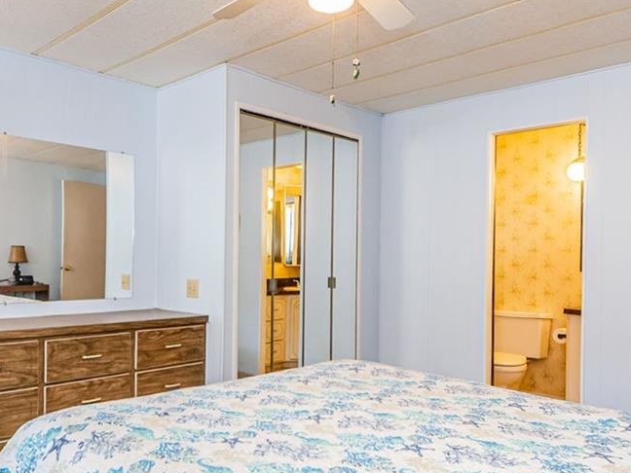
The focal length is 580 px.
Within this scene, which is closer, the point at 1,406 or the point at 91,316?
the point at 1,406

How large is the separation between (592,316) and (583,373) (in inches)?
14.0

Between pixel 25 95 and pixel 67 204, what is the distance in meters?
0.67

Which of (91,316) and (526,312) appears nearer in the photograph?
(91,316)

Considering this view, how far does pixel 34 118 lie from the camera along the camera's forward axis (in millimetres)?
3283

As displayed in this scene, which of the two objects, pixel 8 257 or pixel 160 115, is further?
pixel 160 115

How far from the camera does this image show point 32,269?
10.5 ft

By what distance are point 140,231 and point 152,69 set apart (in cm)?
103

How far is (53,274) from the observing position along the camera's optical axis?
130 inches

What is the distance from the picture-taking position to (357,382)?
227 centimetres

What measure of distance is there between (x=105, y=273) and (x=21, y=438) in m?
2.12

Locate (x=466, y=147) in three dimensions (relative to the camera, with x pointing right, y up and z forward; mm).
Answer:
(1026, 610, 4387)

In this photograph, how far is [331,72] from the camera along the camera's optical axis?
149 inches

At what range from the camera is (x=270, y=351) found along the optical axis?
387 centimetres

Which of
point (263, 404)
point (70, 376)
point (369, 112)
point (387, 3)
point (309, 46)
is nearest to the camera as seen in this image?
point (263, 404)

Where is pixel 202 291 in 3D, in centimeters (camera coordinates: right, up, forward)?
(-75, -36, 361)

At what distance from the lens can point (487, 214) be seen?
4236mm

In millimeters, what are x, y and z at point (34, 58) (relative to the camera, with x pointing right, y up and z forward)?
(-1675, 1035, 3294)

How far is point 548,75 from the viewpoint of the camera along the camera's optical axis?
3967 millimetres

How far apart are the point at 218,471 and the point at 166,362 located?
6.96 ft

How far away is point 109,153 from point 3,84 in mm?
746

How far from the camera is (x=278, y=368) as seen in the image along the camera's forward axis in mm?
3904

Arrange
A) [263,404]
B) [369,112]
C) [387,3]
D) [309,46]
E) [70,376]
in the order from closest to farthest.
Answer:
[263,404], [387,3], [70,376], [309,46], [369,112]
